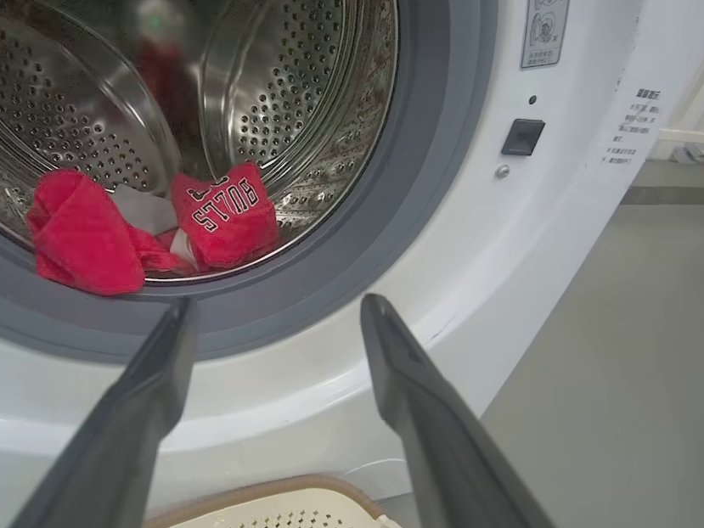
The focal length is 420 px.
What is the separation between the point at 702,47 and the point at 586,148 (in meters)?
0.072

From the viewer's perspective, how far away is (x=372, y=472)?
1.444 feet

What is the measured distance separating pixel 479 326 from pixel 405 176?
0.463ft

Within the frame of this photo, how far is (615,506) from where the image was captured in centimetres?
64.8

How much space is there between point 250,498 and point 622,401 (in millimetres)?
754

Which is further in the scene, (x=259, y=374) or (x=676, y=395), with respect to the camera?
(x=676, y=395)

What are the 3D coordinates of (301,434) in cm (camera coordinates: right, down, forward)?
(-4.6, 15.4, 36.7)

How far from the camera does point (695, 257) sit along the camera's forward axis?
143.5cm

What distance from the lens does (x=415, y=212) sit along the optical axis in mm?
279

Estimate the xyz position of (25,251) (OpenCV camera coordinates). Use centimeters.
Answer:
(-21.5, -0.8, 24.0)

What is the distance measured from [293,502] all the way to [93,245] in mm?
325

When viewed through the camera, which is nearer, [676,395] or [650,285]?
[676,395]

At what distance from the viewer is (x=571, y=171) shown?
0.282 meters

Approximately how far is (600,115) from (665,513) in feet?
2.260

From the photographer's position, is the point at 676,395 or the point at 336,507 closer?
the point at 336,507

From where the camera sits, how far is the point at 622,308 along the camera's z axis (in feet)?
3.684

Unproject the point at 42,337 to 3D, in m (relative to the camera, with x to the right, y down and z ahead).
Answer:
(-0.189, 0.046, 0.225)

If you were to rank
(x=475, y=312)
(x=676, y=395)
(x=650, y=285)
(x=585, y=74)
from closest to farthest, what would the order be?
(x=585, y=74) → (x=475, y=312) → (x=676, y=395) → (x=650, y=285)

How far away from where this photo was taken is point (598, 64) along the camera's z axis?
0.246 meters

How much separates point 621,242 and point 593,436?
33.00 inches

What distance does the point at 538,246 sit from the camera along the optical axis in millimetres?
313

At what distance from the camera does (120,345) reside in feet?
0.836

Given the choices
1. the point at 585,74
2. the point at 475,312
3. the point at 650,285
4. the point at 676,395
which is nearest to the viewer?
the point at 585,74
